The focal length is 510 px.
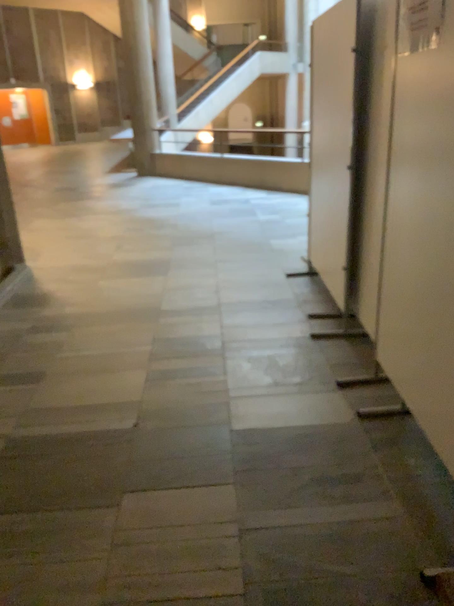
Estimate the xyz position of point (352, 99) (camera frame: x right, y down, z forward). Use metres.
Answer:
(0.69, -1.11, 2.81)

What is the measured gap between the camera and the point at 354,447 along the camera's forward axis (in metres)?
2.24

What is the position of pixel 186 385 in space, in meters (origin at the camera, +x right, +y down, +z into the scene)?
(-0.23, 0.46, 2.80)

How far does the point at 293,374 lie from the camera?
2855 mm

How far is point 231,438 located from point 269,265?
2537 millimetres

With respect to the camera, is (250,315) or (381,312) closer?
(381,312)

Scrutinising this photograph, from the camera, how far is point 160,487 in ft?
6.78

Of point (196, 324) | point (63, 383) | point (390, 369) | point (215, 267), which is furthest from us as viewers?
point (215, 267)

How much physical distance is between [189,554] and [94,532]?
1.22ft

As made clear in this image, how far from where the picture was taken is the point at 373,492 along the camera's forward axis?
1981 millimetres

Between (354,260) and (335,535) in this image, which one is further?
(354,260)

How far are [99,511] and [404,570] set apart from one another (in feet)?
3.65

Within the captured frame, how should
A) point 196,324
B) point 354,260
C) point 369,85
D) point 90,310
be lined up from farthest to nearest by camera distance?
point 90,310
point 196,324
point 354,260
point 369,85

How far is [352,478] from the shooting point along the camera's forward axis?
2.06 m

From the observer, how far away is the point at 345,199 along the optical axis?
3018mm

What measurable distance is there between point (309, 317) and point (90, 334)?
1521 mm

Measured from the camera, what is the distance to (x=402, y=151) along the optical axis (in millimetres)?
2123

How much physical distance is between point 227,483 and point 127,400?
845 millimetres

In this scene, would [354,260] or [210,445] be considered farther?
[354,260]

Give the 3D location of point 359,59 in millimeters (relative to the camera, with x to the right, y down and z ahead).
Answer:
(709, -1303, 2750)

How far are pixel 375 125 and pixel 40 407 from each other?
7.34 ft

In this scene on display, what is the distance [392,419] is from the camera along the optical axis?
2.40 metres

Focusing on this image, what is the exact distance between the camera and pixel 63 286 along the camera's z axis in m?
4.38
